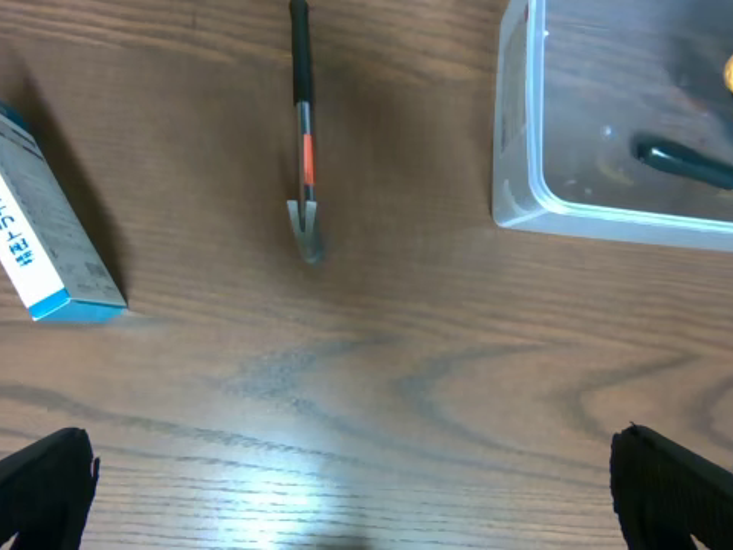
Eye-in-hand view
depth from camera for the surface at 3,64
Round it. ~33 centimeters
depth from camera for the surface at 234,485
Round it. ~31 centimeters
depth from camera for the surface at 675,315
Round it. ~35 centimeters
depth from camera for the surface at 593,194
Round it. ~36 centimeters
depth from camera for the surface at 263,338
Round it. ~33 centimeters
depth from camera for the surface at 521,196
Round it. ~28 centimeters
